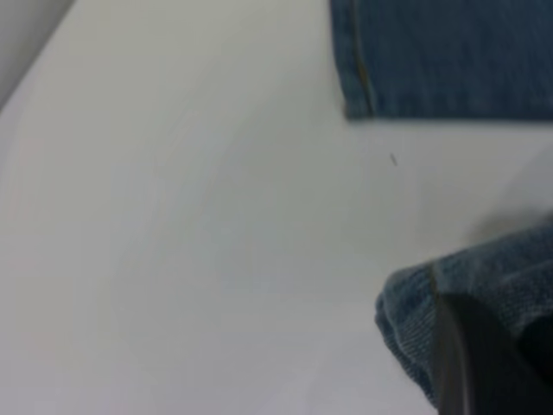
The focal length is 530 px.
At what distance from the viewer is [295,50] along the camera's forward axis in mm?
329

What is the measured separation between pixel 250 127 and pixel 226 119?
2.4 centimetres

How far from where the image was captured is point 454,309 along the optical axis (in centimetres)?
11.7

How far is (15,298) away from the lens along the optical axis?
40.0 cm

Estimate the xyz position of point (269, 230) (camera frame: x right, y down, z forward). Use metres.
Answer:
(-0.008, 0.010, 0.312)

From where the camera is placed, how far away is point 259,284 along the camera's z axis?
0.306 metres

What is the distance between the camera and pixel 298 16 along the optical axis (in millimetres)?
334

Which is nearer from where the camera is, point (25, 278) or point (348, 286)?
point (348, 286)

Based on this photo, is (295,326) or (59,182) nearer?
(295,326)

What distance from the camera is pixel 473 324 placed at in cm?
11.0

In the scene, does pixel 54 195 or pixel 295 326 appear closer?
pixel 295 326

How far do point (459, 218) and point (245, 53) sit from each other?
176 millimetres

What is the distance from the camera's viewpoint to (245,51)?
13.66 inches

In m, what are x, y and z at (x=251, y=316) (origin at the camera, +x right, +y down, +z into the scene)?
(-0.018, 0.059, 0.304)

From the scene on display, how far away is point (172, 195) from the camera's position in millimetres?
345

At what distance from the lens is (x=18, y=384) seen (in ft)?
1.249

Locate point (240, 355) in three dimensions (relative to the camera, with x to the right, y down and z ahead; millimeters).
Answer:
(-24, 81, 302)

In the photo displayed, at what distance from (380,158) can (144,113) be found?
7.14 inches

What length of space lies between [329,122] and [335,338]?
12.0cm

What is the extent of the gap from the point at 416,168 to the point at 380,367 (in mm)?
104

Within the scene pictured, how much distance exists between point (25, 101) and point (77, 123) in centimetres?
6.6
